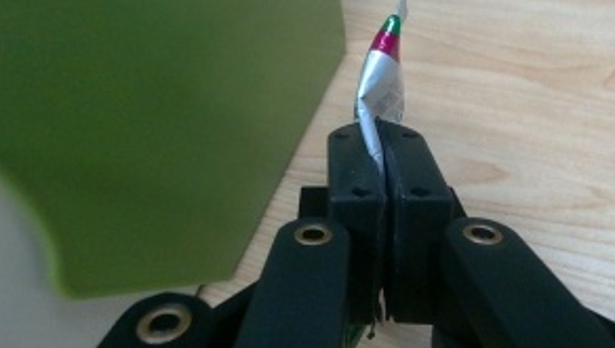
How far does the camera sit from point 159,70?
0.099 meters

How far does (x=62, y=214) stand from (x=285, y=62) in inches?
3.56

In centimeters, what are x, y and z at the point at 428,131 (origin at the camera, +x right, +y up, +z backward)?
(4.9, 1.7, -18.1)

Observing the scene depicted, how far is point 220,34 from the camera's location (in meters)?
0.117

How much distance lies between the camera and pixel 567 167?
0.162m

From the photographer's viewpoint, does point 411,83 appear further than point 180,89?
Yes

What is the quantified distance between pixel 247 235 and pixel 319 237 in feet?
0.299

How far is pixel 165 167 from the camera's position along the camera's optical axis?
11.1 centimetres

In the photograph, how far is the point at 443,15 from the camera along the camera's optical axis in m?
0.218

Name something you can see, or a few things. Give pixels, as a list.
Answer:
- single silver sachet (382, 85)

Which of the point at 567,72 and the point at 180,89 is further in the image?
the point at 567,72

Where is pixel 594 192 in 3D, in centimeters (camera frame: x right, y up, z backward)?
(10.0, -0.7, -15.5)

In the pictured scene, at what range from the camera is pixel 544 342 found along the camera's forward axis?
0.169 feet

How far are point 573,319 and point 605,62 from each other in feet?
0.571

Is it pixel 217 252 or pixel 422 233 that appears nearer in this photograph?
pixel 422 233

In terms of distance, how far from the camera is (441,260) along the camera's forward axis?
0.075 metres

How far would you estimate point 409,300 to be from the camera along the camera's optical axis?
3.26 inches

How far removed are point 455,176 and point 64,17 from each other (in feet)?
0.446
